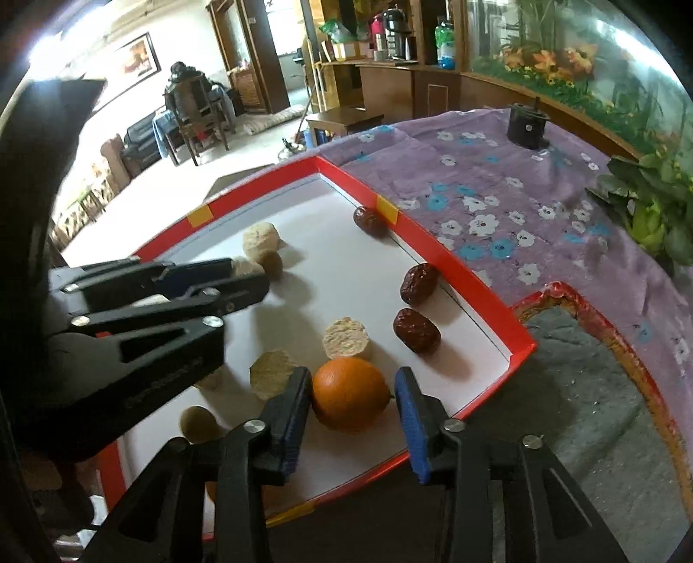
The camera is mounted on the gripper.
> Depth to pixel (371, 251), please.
approximately 7.3 inches
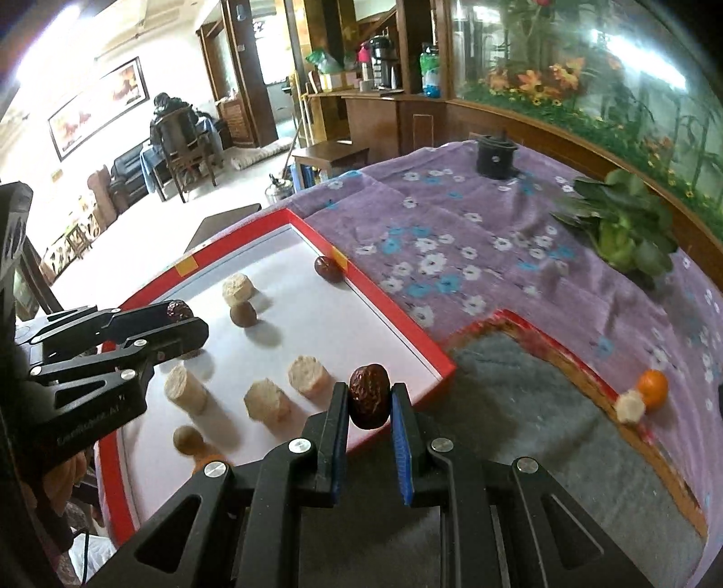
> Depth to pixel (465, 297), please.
approximately 8.8 inches
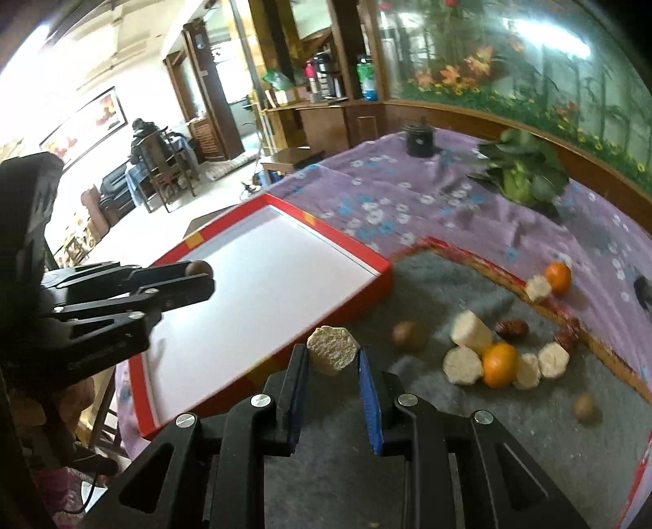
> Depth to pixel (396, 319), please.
approximately 8.2 inches
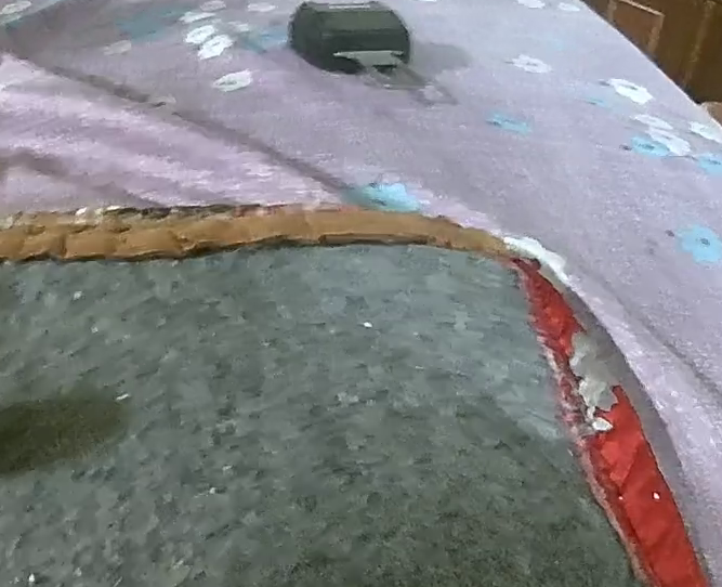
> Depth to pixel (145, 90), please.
approximately 11.0 inches
